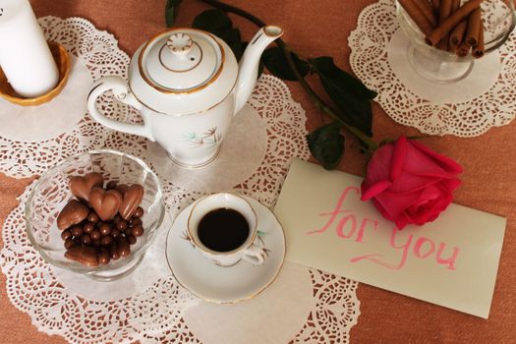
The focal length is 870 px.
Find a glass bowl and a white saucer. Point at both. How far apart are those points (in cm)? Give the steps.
Glass bowl: at (62, 195), depth ≈ 83.5 cm
White saucer: at (225, 276), depth ≈ 81.0 cm
Difference in the image plane ≈ 17.4 cm
Depth difference = 83.5 − 81.0 = 2.5 cm
Distance = √(difference in the image plane² + depth difference²) = √(17.4² + 2.5²) = 17.6 cm
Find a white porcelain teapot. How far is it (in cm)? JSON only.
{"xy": [186, 90], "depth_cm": 76.1}
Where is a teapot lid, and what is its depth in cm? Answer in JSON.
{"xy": [181, 61], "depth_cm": 76.4}
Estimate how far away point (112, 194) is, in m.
0.795
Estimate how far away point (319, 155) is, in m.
0.847
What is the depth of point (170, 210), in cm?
84.7
